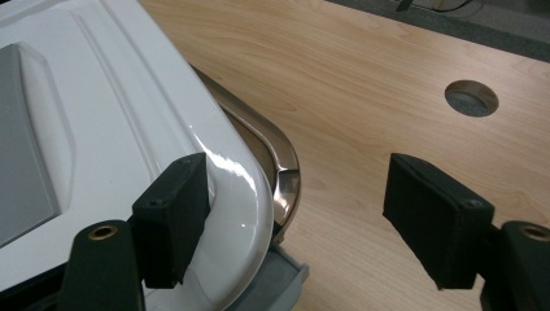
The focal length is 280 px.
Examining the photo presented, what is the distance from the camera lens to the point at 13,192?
140mm

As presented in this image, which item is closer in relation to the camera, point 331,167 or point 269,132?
point 269,132

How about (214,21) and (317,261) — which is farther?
(214,21)

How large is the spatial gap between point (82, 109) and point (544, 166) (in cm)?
36.0

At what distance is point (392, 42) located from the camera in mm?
336

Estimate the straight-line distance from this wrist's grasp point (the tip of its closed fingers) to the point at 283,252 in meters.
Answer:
0.036

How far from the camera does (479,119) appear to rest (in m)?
0.273

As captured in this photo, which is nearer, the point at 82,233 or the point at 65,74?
the point at 82,233

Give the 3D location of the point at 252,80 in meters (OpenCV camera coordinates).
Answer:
(-0.025, -0.085, 0.324)

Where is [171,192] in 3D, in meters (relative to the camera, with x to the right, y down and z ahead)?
(-0.026, 0.009, 0.071)

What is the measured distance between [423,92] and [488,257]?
0.268 meters

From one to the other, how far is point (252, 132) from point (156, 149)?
5.2 centimetres

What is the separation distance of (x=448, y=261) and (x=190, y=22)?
1.370 feet

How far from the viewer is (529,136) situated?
258 millimetres

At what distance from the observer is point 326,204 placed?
243 mm

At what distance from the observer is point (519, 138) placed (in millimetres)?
259

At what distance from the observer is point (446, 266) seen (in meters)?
0.068

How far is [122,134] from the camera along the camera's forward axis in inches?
6.16

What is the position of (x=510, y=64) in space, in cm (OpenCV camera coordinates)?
(25.6, -9.9, 30.4)

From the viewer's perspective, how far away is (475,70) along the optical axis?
30.3 cm

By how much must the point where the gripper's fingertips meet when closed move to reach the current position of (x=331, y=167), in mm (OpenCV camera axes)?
(44, 5, 148)

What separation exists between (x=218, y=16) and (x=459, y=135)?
334 mm

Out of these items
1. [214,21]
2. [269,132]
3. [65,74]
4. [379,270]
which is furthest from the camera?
[214,21]

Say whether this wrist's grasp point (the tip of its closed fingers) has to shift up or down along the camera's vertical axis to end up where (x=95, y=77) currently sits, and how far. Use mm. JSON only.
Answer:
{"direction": "up", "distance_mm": 56}

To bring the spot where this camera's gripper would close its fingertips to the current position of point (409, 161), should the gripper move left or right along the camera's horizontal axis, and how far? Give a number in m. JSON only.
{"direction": "right", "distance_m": 0.034}

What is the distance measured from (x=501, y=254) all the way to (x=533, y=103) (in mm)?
307

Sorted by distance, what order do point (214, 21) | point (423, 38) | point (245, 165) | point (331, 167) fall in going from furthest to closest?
point (214, 21)
point (423, 38)
point (331, 167)
point (245, 165)
